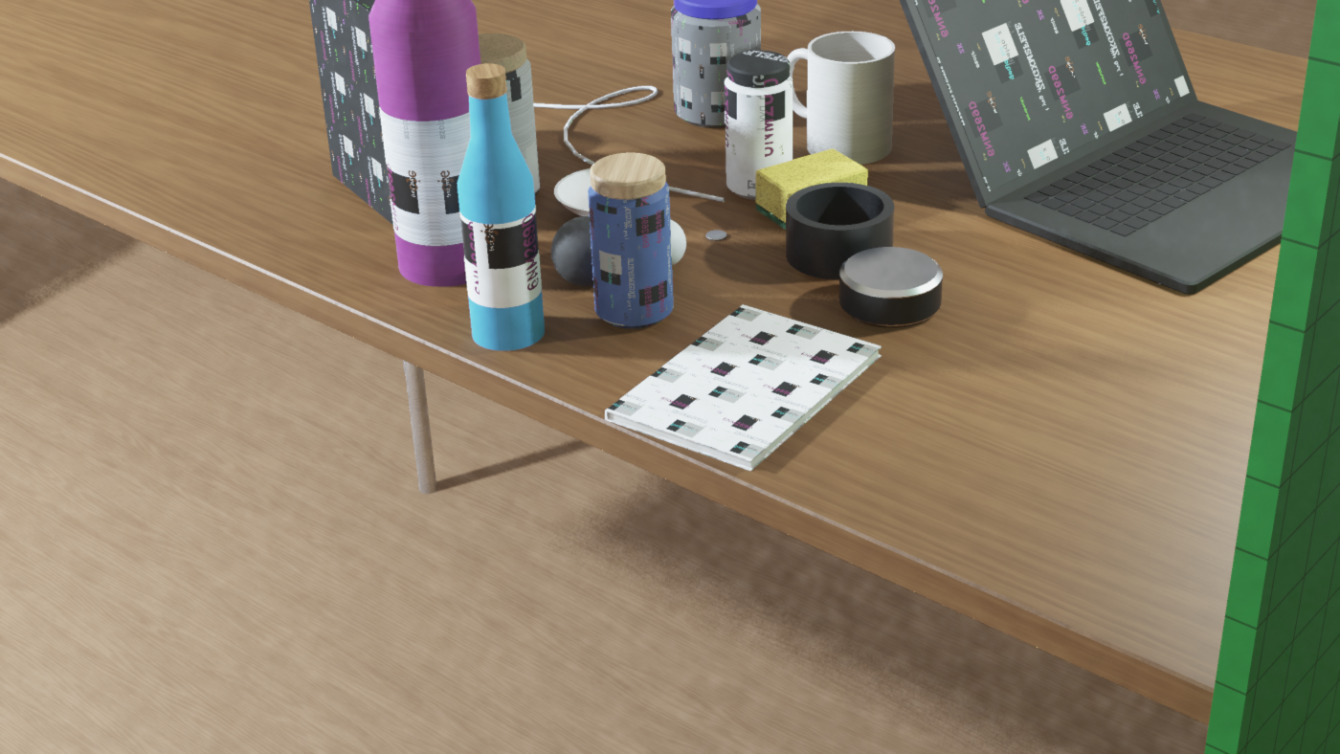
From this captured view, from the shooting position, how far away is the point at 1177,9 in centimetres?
473.7

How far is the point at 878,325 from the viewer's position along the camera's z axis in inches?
61.63

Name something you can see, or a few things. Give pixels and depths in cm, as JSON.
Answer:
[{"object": "laptop", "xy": [1103, 135], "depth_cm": 182.9}, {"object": "jar", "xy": [756, 117], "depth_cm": 172.9}]

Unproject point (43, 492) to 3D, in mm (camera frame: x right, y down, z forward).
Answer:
(-1007, 185, 3067)

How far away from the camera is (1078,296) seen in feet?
5.258

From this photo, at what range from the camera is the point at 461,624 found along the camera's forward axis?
274.2cm

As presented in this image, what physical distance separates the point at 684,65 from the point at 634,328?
41.8 cm

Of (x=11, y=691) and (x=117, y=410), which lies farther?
(x=117, y=410)

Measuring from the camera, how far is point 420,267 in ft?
5.408

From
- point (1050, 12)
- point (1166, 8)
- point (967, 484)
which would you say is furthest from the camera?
point (1166, 8)

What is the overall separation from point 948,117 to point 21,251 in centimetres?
259.2

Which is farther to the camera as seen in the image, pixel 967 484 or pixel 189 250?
pixel 189 250

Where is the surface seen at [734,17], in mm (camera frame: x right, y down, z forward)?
(63, -351, 1865)

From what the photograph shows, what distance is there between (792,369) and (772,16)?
799mm

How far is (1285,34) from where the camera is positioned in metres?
4.568

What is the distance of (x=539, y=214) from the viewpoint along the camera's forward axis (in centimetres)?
176.7

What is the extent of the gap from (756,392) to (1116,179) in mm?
494

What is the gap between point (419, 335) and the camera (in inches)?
62.28
